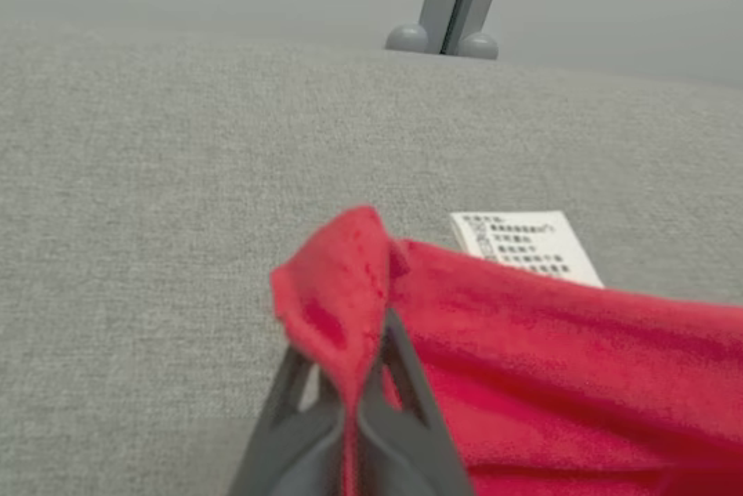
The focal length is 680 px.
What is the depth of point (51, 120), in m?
0.254
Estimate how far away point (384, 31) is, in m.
0.639
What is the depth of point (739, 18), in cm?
65.9
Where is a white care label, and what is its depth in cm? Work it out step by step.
Pixel: (526, 245)
Edges: (451, 218), (586, 251)
Apparent size = sqrt((586 - 451)^2 + (251 - 218)^2) = 139 px
Real size: about 4.9 cm
Distance = focal length * real size / apparent size = 680 * 4.9 / 139 = 24.0 cm
